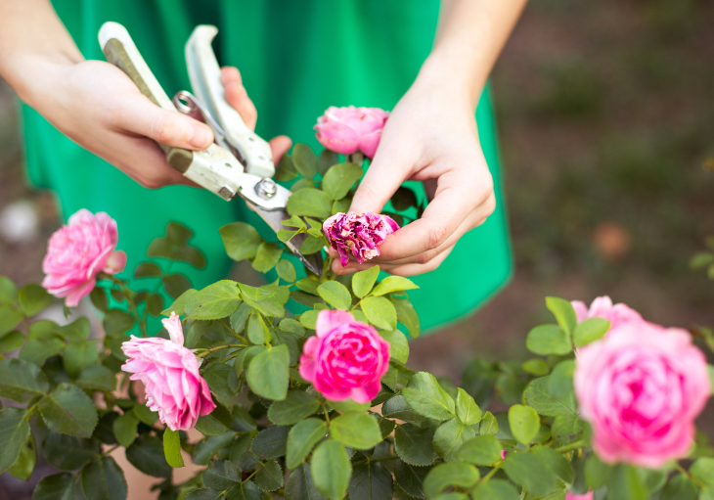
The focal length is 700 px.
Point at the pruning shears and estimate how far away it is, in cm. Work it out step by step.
Position in the image: (228, 127)
Edges: (111, 22), (320, 272)
Size in the image = √((320 − 111)² + (272 − 22)²) = 326 px
Actual size ≈ 19.5 cm
Distance = focal length × actual size / size in the image = 700 × 19.5 / 326 = 41.9 cm
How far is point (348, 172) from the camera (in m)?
0.36
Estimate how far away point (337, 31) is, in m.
0.53
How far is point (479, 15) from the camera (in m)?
0.47
